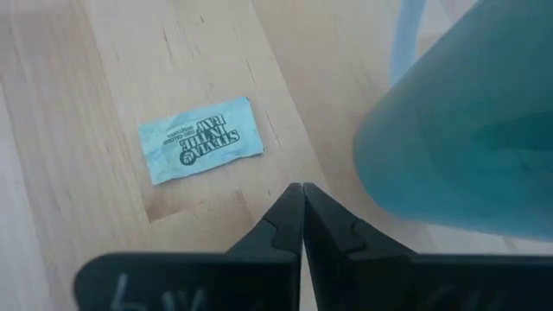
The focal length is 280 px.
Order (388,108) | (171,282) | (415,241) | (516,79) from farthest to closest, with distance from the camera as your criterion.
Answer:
(415,241), (388,108), (516,79), (171,282)

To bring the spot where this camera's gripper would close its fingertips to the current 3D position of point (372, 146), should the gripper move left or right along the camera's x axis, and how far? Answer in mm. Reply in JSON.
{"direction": "right", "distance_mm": 39}

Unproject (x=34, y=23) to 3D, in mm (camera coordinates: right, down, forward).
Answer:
(-133, -72, 154)

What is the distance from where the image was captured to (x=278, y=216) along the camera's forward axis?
7.6 centimetres

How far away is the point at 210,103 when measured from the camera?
15.9 centimetres

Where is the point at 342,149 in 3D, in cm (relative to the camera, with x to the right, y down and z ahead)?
(4.0, -0.3, 16.6)

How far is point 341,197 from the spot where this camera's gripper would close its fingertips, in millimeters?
56

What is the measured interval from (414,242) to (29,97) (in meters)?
0.221

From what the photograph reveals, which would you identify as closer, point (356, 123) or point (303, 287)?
point (303, 287)

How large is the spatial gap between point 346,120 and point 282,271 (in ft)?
0.489

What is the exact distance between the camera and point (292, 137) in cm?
16.3

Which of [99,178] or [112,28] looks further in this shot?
[112,28]

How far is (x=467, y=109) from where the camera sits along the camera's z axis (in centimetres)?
8.1

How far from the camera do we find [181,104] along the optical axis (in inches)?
6.16

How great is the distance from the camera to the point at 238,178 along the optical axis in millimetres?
151

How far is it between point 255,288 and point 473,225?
0.105 meters

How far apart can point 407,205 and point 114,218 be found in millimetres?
141

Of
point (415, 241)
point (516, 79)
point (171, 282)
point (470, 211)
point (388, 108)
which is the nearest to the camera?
point (171, 282)

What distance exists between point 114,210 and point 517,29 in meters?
0.163

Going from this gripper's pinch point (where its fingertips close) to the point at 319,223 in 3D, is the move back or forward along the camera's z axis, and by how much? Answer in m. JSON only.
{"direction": "back", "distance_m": 0.029}

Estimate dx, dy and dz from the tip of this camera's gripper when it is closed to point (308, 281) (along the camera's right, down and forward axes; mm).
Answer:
(7, 46, 33)

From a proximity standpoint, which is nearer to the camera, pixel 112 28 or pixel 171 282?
pixel 171 282

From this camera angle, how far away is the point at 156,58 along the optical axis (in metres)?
0.161

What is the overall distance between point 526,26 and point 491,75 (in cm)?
1.3

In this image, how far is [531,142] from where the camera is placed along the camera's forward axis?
0.068 meters

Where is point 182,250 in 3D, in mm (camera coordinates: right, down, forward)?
(-45, 47, 137)

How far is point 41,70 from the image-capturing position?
148mm
